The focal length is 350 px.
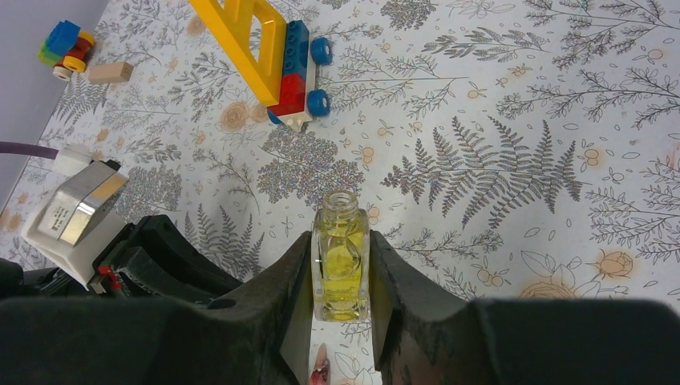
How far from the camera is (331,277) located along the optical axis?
0.422 ft

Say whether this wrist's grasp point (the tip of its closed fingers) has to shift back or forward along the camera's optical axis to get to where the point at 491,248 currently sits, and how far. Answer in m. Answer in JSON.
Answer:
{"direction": "forward", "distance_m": 0.123}

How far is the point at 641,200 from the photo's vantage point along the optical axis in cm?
24.5

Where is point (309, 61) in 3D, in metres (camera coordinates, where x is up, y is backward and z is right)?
(0.139, -0.357, -0.035)

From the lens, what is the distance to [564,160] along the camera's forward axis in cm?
27.0

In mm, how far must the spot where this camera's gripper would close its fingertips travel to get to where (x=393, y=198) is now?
170

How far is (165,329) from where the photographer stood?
3.2 centimetres

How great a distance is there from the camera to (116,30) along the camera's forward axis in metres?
0.56

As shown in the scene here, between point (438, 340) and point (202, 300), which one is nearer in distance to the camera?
point (438, 340)

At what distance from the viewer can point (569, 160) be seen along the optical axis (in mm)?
269

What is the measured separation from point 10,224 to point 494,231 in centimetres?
67.0

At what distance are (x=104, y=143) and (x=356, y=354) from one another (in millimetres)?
454

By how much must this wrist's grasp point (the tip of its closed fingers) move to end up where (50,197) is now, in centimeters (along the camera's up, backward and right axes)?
(1.8, -5.1, -17.0)

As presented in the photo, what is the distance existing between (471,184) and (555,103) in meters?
0.10

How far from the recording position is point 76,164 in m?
0.23

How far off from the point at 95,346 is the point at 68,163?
25.4 cm

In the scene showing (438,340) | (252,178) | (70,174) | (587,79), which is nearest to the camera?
(438,340)

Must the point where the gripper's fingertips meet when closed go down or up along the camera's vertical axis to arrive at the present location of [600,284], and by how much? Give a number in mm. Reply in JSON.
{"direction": "down", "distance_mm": 43}

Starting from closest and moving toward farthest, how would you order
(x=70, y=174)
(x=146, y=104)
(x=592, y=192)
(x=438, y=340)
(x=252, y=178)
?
(x=438, y=340), (x=70, y=174), (x=592, y=192), (x=252, y=178), (x=146, y=104)

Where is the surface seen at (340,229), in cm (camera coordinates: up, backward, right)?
(-1.2, -12.8, -0.1)

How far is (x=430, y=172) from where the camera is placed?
30.7 centimetres

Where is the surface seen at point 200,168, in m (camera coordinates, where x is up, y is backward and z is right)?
(0.033, -0.408, -0.168)

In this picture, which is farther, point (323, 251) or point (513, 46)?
point (513, 46)

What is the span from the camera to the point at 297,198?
34.9 cm

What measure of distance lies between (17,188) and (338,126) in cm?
54.4

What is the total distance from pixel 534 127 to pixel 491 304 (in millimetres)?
298
